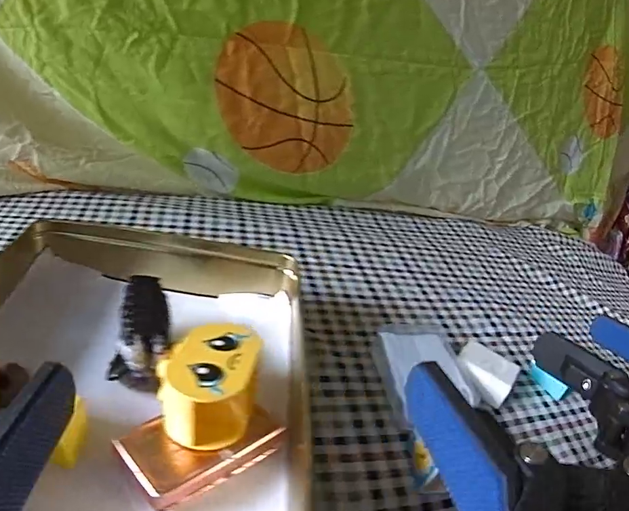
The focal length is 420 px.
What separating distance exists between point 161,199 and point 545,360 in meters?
0.40

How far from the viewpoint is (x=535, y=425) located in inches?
10.02

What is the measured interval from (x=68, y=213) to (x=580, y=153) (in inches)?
29.33

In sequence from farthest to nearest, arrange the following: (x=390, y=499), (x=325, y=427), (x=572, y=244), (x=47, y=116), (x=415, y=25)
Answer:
1. (x=572, y=244)
2. (x=415, y=25)
3. (x=47, y=116)
4. (x=325, y=427)
5. (x=390, y=499)

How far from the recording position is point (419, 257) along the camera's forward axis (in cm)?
45.0

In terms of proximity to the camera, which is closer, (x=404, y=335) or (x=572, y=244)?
(x=404, y=335)

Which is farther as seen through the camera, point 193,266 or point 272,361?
point 193,266

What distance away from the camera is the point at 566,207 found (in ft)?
2.02

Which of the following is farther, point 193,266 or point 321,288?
point 321,288

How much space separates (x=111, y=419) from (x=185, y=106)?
0.30 m

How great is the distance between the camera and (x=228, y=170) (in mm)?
439

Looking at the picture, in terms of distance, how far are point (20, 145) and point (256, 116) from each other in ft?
0.84

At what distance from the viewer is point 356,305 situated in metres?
0.35

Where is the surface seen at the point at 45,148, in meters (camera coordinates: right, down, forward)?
(-0.280, -0.115, 0.361)

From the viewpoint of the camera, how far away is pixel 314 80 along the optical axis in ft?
1.32

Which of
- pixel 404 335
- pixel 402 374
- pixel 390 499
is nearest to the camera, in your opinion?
pixel 390 499

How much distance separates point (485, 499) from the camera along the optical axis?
0.07 m

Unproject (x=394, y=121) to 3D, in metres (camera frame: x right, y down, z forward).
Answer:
(0.095, -0.151, 0.453)

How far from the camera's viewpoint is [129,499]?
0.492ft

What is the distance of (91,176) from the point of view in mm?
402

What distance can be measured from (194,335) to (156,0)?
310 mm

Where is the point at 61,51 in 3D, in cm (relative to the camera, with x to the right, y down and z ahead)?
(-23.3, -19.8, 30.6)

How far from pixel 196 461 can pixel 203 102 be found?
329 mm
